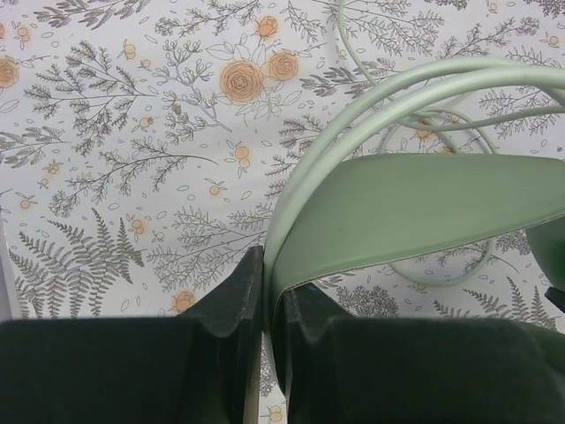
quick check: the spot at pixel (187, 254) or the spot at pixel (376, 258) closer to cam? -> spot at pixel (376, 258)
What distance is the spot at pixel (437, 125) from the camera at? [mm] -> 313
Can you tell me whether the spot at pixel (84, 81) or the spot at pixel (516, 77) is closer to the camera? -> spot at pixel (516, 77)
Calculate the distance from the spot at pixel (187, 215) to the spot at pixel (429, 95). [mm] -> 253
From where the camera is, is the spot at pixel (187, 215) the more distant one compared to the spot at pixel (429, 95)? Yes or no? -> yes
